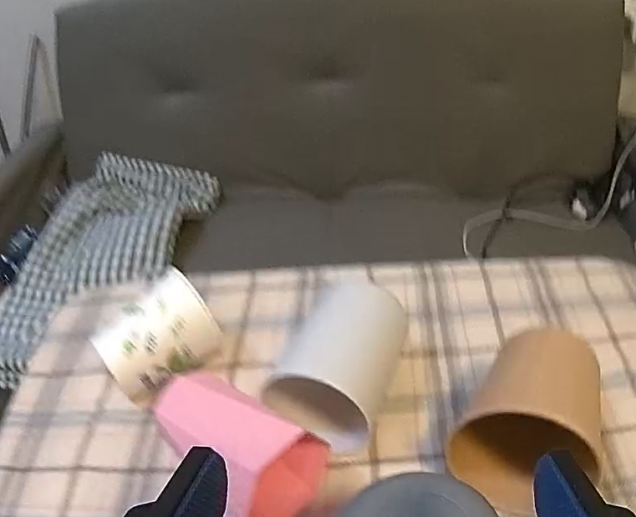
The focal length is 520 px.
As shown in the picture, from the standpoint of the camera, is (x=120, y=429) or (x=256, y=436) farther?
(x=120, y=429)

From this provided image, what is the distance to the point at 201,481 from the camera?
0.10 metres

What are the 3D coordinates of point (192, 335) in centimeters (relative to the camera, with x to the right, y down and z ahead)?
(-8.8, 5.2, 35.0)

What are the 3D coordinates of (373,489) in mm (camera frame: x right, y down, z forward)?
(20, 89, 183)

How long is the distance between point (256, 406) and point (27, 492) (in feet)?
0.60

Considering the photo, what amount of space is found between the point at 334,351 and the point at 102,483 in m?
0.18

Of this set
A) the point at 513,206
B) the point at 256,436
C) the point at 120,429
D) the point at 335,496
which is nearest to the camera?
the point at 256,436

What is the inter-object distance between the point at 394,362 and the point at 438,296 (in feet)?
0.41

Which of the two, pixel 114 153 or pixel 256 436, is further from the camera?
pixel 114 153

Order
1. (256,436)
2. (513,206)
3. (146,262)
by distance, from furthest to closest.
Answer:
1. (513,206)
2. (146,262)
3. (256,436)

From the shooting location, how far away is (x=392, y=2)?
858 millimetres

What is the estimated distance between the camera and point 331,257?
847mm

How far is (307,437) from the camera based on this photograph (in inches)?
10.61

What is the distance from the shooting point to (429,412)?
1.096 ft

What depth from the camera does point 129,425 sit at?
0.34 m

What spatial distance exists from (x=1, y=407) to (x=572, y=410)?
0.84 meters

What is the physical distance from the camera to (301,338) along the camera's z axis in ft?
1.02

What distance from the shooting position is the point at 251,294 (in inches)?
17.88

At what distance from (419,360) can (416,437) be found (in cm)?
7.2

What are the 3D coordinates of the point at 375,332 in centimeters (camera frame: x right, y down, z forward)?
(3.6, 4.6, 31.8)

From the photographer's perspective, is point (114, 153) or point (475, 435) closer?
point (475, 435)

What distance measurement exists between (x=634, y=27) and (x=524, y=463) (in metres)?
0.97

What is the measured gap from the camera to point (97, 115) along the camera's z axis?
0.99 meters
